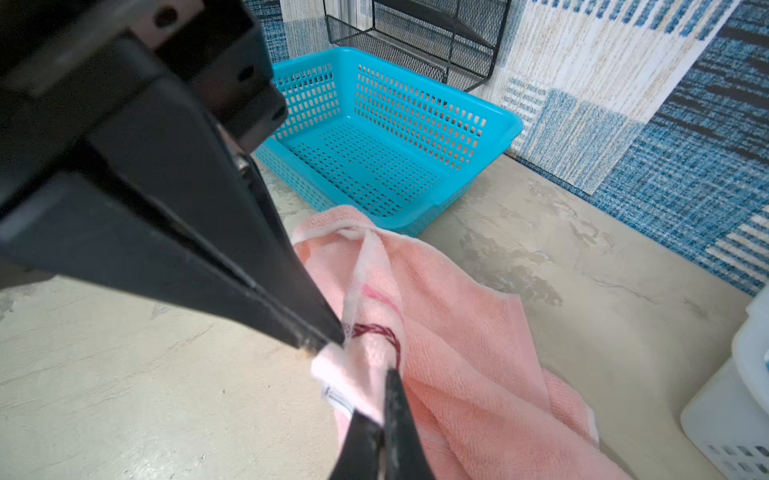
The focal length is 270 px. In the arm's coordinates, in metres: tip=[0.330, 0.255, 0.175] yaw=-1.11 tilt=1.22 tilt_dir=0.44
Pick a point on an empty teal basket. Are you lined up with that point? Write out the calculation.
Empty teal basket: pixel (416, 124)
Going straight down, the gripper lands at: (368, 455)
Gap right in the image ≈ 0.069 m
Gap up in the image ≈ 0.390 m
Image right, in the arm's axes = (cos(yaw), sin(yaw)) = (cos(-1.11), sin(-1.11)) = (0.445, -0.896)
Image up, in the arm's axes = (-sin(yaw), cos(yaw)) = (0.896, 0.445)
Move = gap right × image right + gap up × image up = 0.069 × (0.445, -0.896) + 0.390 × (0.896, 0.445) = (0.380, 0.112) m
Target = tip + move = (0.330, 0.255) + (0.380, 0.112) = (0.710, 0.367) m
Distance to move = √(0.380² + 0.112²) = 0.396 m
Lined up (within 0.02 m)? 0.396 ≥ 0.02, so no
